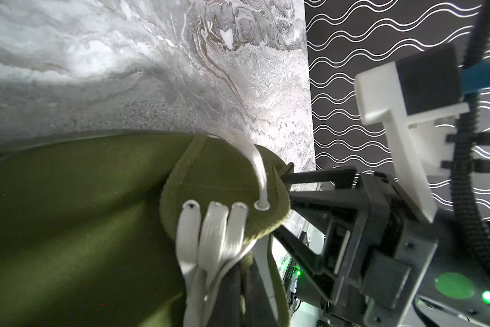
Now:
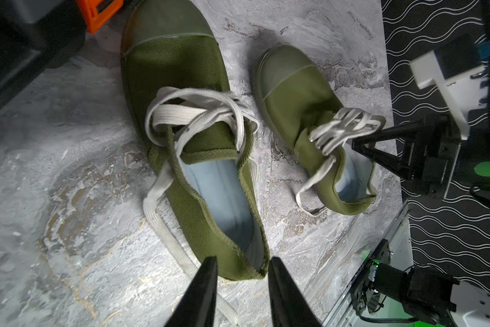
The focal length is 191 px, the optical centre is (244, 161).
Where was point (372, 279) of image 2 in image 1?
[294, 290]
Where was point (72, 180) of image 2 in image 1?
out of view
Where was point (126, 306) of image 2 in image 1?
out of view
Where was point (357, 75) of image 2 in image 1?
[268, 24]
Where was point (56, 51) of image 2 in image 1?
out of view
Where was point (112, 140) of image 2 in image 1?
out of view
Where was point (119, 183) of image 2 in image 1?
out of view
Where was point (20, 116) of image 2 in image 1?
out of view
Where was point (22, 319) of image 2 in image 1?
out of view
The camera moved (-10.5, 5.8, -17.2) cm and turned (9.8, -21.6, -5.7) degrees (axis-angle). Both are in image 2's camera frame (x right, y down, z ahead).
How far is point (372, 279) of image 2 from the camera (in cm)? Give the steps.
Same point in image 1: (294, 290)
Lens distortion: small, but non-square pixels can throw off triangulation
Depth by eye ≈ 44.9 cm
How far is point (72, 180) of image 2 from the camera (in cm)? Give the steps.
Same point in image 1: out of view, so can't triangulate
Depth by eye ≈ 15.8 cm
